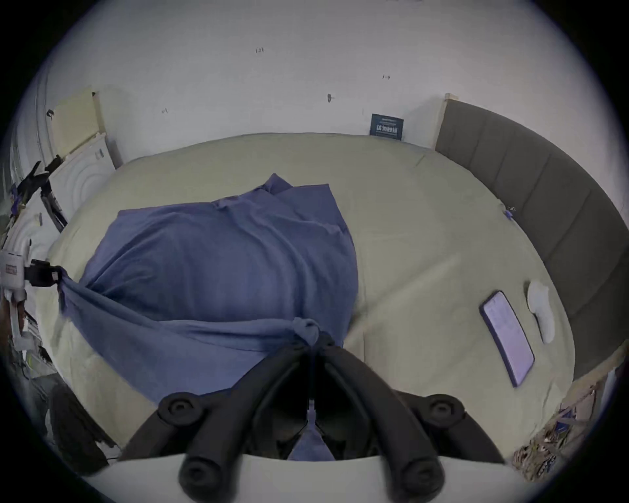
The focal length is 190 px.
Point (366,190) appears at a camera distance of 15.3 in.
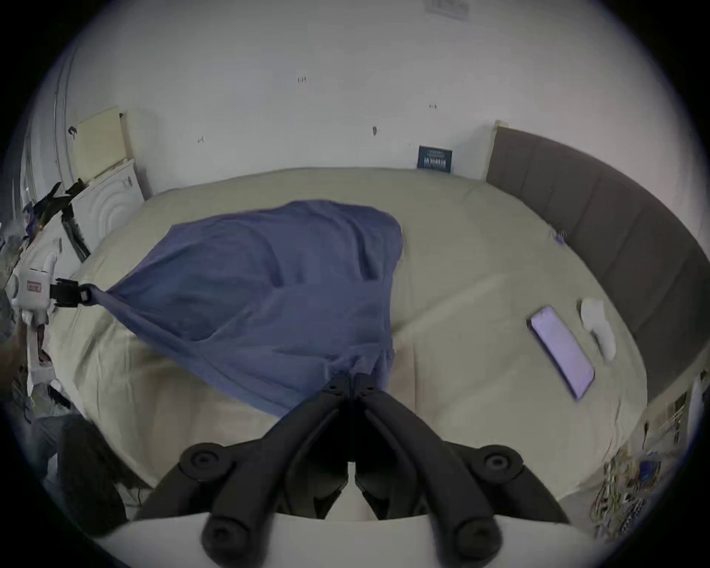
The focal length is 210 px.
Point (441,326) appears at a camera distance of 10.2 in.
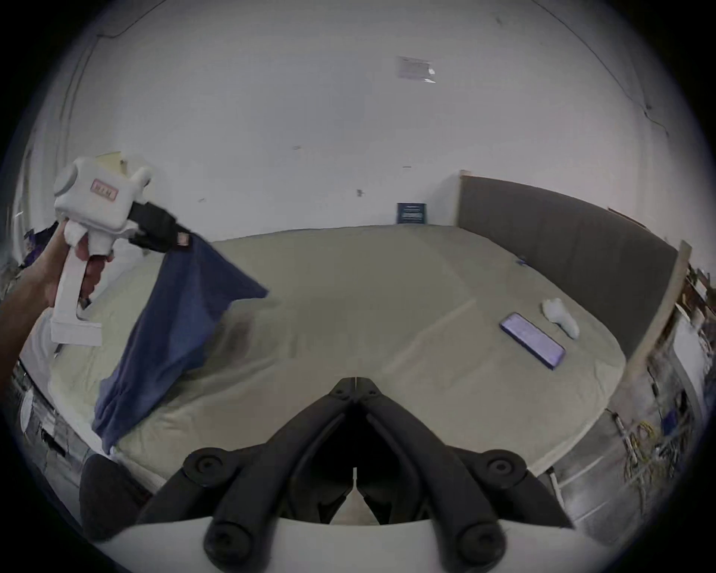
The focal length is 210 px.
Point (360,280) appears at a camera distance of 23.0 in.
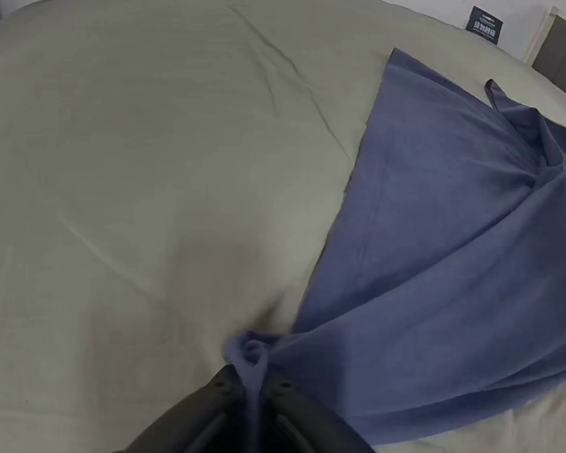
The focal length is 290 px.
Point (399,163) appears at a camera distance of 8.0 in.
